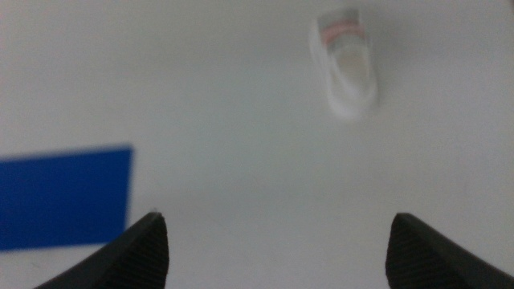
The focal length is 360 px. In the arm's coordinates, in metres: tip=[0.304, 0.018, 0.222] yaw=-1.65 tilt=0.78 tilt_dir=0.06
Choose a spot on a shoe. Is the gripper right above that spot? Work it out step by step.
Shoe: pixel (345, 68)
Spot straight below the gripper: (298, 283)
Gap right in the picture ~ 0.054 m
Gap up in the picture ~ 0.184 m
Picture right, in the arm's axes = (cos(yaw), sin(yaw)) = (cos(-1.65), sin(-1.65)) = (-0.079, -0.997)
Picture up, in the arm's axes = (-sin(yaw), cos(yaw)) = (0.997, -0.079)
Move = gap right * picture right + gap up * picture up = 0.054 * (-0.079, -0.997) + 0.184 * (0.997, -0.079) = (0.179, -0.068) m
Target = tip + move = (0.304, 0.018) + (0.179, -0.068) = (0.483, -0.050) m
Distance to move = sqrt(0.179**2 + (-0.068)**2) = 0.191 m
Lined up (within 0.02 m)? 0.191 >= 0.02, so no
